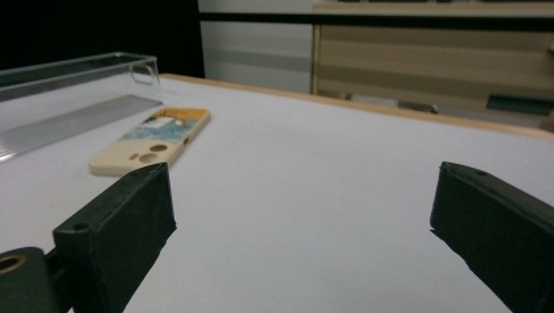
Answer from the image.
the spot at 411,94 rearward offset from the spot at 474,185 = 128 centimetres
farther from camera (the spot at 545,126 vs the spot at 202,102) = the spot at 545,126
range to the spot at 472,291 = 17 centimetres
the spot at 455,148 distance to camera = 32 centimetres
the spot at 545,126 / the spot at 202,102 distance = 138 centimetres
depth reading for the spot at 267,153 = 32 centimetres
